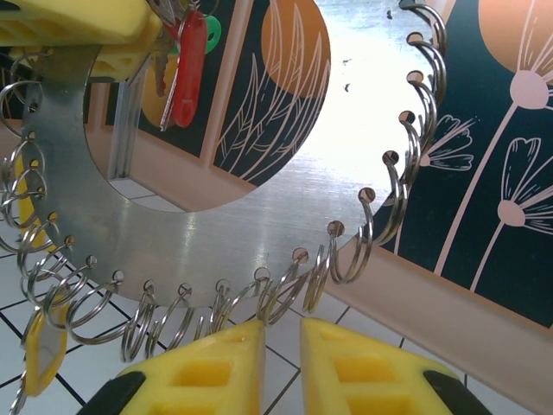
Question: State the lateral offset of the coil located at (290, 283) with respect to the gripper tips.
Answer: The side offset from the fingertips to the coil located at (290, 283) works out to 2 mm right.

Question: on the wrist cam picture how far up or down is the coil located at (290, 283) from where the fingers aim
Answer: Viewed through the wrist-mounted camera, the coil located at (290, 283) is displaced vertically from the gripper's boresight by 5 mm up.

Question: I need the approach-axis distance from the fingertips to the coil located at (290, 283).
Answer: The gripper's remaining advance to be level with the coil located at (290, 283) is 17 mm.

